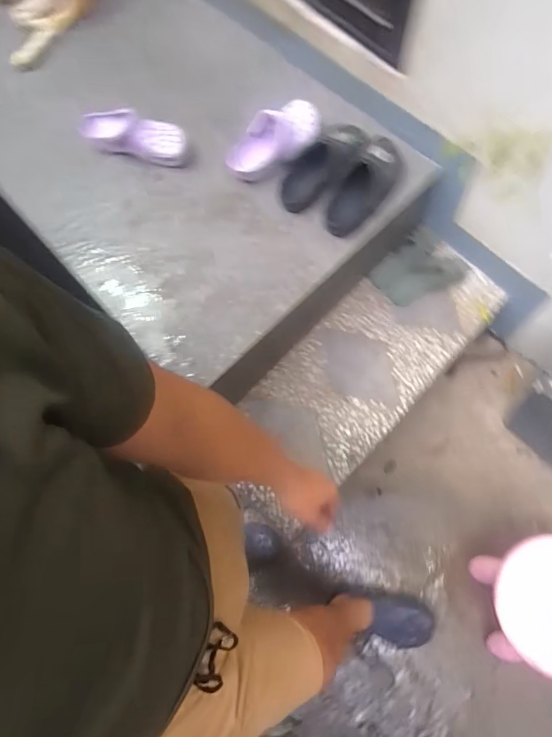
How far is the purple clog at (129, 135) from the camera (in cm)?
114.2
